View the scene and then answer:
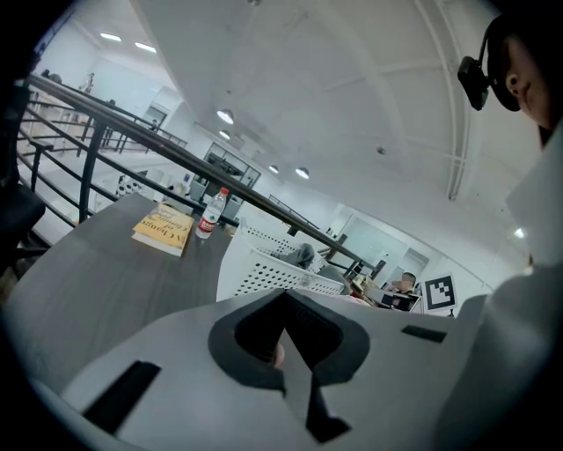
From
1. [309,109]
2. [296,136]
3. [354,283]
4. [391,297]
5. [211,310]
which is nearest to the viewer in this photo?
[211,310]

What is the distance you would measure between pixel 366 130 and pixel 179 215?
3.73m

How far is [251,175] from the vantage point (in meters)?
6.17

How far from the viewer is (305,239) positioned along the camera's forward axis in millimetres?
3149

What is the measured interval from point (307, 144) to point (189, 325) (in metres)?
4.94

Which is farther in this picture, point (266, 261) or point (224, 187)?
point (224, 187)

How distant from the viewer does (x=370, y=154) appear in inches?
114.48

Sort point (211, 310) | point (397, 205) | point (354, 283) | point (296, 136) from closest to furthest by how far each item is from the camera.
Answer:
point (211, 310), point (354, 283), point (397, 205), point (296, 136)

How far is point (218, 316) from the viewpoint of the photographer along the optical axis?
0.198 ft

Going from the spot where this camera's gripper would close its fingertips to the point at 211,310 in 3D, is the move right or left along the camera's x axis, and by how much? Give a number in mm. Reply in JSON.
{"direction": "left", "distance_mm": 50}

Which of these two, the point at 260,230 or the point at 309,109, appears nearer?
the point at 260,230

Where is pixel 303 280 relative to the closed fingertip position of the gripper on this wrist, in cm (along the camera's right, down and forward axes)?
(3.9, 7.8, 18.8)

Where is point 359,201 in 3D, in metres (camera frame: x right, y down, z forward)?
(2.442, -0.756, 3.909)

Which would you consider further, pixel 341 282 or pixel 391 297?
pixel 341 282

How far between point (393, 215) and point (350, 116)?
2775 mm

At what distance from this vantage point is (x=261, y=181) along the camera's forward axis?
6.19 m

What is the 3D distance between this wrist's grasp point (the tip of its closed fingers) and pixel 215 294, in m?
0.32

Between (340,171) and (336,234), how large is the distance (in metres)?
2.40

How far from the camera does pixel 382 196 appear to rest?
3402mm

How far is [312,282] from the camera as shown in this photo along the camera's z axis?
0.31 meters

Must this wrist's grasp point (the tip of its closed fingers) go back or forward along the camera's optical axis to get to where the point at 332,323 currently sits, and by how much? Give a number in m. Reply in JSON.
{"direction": "back", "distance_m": 0.051}

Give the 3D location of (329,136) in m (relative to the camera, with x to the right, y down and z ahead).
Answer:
(1.298, -2.498, 3.236)

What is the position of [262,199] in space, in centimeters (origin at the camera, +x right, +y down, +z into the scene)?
(-12.6, -15.5, 80.0)

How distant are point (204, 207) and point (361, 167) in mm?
4296

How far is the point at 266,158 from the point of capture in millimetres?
5780

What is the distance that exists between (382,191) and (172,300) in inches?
183.83

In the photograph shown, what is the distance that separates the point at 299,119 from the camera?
10.590 ft
